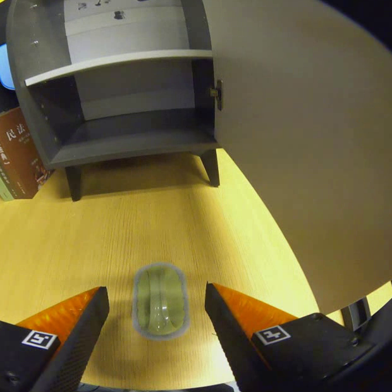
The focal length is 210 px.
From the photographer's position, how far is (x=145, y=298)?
0.25 metres

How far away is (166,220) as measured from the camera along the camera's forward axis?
38.1 centimetres

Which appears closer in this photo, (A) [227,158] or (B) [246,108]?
(B) [246,108]

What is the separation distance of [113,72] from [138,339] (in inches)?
28.84

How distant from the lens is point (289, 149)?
174 mm

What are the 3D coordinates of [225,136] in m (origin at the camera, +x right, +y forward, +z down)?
(0.052, 0.324, -0.111)

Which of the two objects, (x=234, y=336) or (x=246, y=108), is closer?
(x=234, y=336)

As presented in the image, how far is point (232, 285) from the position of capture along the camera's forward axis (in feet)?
0.91

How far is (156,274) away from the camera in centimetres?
28.1

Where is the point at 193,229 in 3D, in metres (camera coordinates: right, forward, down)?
(-0.003, 0.364, 0.069)

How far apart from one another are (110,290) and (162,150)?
0.959 ft

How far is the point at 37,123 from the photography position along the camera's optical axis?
27.9 centimetres

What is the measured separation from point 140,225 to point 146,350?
0.25 metres

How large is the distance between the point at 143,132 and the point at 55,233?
321 millimetres

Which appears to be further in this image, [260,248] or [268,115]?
[260,248]

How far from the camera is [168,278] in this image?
0.28 metres

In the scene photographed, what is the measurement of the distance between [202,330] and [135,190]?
0.35m

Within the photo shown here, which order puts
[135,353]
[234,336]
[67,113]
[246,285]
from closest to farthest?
[234,336] → [135,353] → [246,285] → [67,113]

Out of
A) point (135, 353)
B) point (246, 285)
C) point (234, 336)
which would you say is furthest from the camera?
point (246, 285)

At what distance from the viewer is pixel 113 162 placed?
0.55m

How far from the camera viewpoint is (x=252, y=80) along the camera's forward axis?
0.20 m

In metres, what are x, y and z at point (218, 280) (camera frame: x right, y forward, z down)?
(0.039, 0.286, 0.143)

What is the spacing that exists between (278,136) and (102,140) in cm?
37.8
